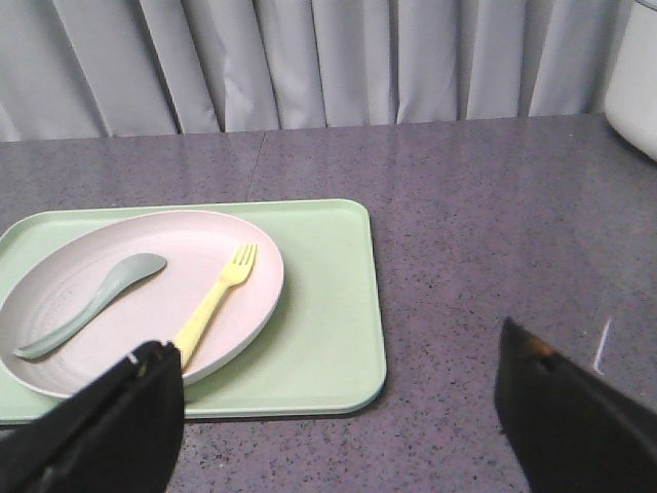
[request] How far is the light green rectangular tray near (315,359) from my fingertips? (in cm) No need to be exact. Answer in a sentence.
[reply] The distance from the fingertips to the light green rectangular tray near (315,359) is 27 centimetres.
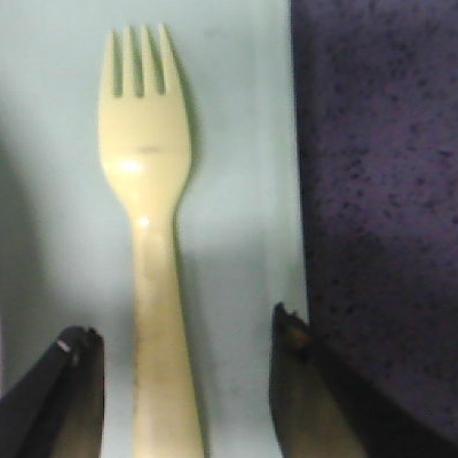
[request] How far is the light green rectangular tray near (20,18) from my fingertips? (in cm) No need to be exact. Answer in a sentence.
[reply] The distance from the fingertips to the light green rectangular tray near (20,18) is 12 centimetres.
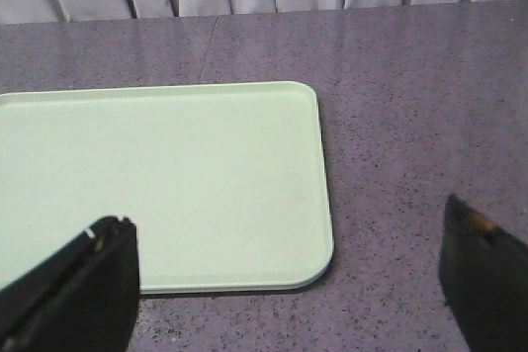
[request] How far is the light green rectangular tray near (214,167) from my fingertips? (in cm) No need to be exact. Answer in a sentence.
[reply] The distance from the fingertips to the light green rectangular tray near (214,167) is 33 centimetres.
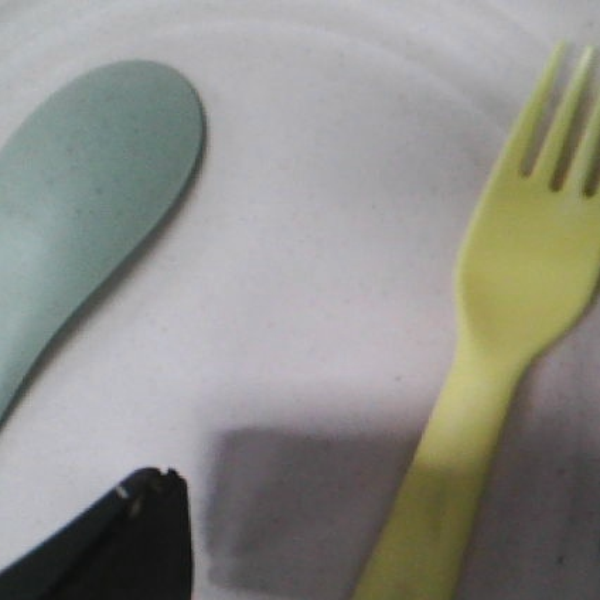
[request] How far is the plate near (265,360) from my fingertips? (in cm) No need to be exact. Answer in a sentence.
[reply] The distance from the fingertips to the plate near (265,360) is 4 centimetres.
